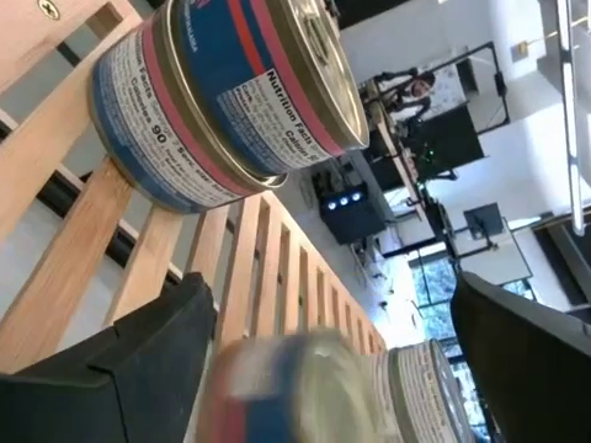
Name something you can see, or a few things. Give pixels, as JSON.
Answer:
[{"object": "red-and-blue-labelled can", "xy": [223, 99]}]

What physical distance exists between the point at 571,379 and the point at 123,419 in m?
0.072

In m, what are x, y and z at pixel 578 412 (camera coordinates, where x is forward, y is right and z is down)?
(0.064, 0.046, 0.031)

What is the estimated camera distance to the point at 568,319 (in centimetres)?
7.6

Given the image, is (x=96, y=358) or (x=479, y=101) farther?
(x=479, y=101)

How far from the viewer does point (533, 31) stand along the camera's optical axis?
2959mm

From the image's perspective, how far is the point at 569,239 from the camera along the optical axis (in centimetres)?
381.0

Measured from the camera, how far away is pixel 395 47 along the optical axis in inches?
122.83

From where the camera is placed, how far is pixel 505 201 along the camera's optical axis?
3.678m

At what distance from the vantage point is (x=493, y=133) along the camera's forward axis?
133.84 inches

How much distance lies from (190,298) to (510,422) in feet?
0.236

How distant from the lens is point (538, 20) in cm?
292.2

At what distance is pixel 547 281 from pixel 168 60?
4386mm

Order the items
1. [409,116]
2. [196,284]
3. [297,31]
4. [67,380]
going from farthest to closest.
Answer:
[409,116] → [297,31] → [196,284] → [67,380]

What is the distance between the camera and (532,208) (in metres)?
3.705

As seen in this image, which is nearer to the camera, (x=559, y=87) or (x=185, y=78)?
(x=185, y=78)

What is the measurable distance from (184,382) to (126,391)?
0.024 meters

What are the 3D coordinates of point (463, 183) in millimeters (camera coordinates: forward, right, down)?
(3622, 1527, -341)
